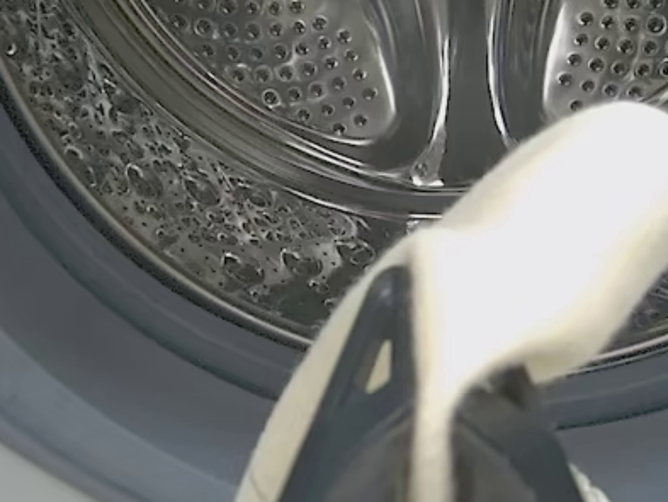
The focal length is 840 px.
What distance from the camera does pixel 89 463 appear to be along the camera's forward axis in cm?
23.2

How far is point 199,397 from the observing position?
0.250 m

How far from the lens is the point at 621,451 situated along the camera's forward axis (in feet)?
0.816

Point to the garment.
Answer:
(565, 232)

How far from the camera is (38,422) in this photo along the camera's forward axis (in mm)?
223

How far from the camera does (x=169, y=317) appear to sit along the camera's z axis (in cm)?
25.9

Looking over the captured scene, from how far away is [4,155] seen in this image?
0.238 metres

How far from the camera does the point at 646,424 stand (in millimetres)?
248

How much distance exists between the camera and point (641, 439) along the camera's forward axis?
0.247m
